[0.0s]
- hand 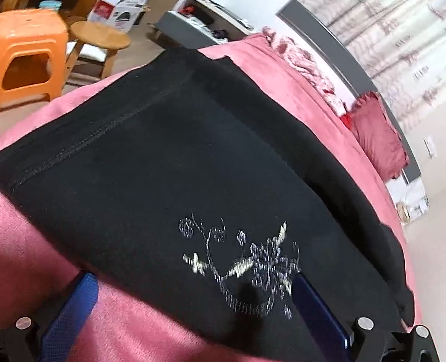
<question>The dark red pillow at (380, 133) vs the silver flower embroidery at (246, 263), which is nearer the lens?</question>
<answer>It's the silver flower embroidery.</answer>
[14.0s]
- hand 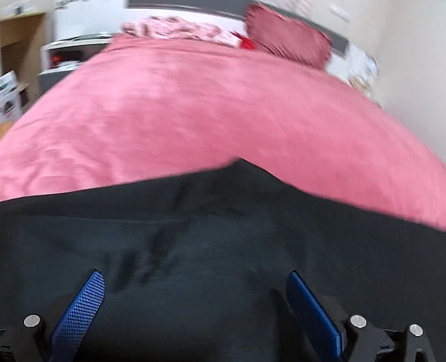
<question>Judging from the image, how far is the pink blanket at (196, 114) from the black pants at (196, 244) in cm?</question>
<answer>Somewhere around 21 centimetres.</answer>
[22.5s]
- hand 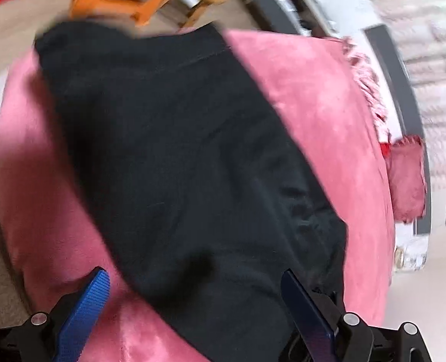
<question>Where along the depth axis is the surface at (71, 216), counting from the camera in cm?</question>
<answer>Looks like 10 centimetres.</answer>
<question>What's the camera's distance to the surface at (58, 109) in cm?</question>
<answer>10 centimetres.</answer>
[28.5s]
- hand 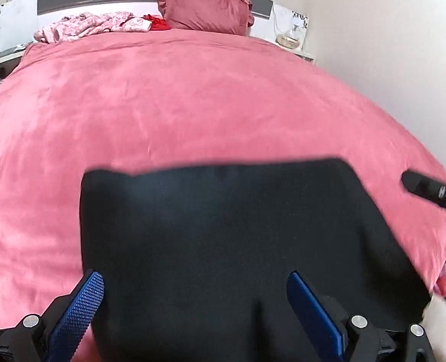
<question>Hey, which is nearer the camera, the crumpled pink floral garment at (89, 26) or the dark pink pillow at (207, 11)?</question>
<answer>The crumpled pink floral garment, by the look of it.</answer>
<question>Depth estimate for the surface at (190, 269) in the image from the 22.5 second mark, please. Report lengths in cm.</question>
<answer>Around 14 centimetres.</answer>
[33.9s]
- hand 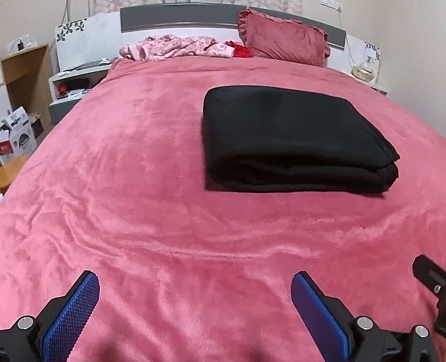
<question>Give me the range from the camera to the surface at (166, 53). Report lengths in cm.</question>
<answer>Its depth is about 121 centimetres.</answer>
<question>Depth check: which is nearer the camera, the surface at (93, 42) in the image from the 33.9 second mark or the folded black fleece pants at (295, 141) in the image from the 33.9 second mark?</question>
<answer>The folded black fleece pants at (295, 141) in the image from the 33.9 second mark is nearer the lens.</answer>
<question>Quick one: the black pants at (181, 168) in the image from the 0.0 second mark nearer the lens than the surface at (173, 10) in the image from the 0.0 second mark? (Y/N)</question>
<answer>Y</answer>
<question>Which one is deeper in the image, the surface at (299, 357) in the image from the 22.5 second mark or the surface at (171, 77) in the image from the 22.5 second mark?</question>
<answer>The surface at (299, 357) in the image from the 22.5 second mark, I'd say.</answer>
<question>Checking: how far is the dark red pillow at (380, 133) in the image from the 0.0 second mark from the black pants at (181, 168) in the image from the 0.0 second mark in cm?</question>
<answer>I'd say 184 centimetres.</answer>
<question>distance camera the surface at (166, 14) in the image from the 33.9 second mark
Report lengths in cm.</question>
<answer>133 centimetres or so.</answer>
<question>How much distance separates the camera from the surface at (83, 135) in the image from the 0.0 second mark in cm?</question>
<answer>It's 11 centimetres away.</answer>
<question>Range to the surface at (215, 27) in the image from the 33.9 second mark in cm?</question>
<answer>Close to 146 centimetres.</answer>
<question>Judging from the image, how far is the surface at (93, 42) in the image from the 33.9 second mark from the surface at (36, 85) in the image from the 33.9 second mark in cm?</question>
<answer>~64 centimetres</answer>
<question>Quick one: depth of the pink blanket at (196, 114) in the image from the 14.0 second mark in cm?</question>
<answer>About 31 centimetres from the camera.</answer>
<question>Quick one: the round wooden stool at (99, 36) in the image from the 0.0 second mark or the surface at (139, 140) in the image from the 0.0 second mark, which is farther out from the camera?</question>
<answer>I'd go with the round wooden stool at (99, 36) in the image from the 0.0 second mark.</answer>
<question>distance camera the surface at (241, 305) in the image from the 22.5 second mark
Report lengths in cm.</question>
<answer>It's roughly 16 centimetres from the lens.</answer>
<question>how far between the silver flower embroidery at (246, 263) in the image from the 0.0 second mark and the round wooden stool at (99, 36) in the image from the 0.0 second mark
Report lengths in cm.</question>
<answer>approx 85 centimetres</answer>
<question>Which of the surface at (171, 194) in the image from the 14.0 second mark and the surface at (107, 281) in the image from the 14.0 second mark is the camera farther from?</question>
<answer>The surface at (171, 194) in the image from the 14.0 second mark.</answer>
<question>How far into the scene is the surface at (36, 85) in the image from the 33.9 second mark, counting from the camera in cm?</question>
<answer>Somewhere near 138 centimetres.</answer>
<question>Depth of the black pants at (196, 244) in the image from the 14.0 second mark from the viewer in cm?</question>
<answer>It's 14 centimetres away.</answer>
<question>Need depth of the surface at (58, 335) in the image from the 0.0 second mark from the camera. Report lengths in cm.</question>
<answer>Somewhere near 5 centimetres.</answer>
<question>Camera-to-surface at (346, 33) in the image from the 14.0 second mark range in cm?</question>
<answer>The depth is 163 centimetres.</answer>
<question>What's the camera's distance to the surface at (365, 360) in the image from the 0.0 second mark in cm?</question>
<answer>The depth is 4 centimetres.</answer>
